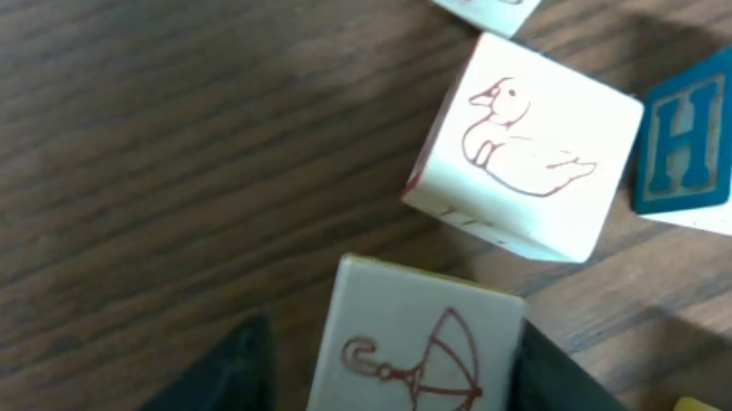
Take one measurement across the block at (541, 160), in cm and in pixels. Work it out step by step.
Real size: about 3.2 cm
Edges: (439, 114), (613, 193)
Size in the image = sqrt((613 - 439)^2 + (193 - 114)^2) = 191 px
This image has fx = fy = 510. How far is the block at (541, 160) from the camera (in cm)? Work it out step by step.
Depth = focal length * real size / size in the image = 510 * 3.2 / 191 = 8.5 cm
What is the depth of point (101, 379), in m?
0.10
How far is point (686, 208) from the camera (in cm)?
9.6
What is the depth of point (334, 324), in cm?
7.6
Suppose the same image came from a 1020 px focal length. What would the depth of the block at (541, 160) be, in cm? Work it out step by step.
Depth = focal length * real size / size in the image = 1020 * 3.2 / 191 = 17.1 cm
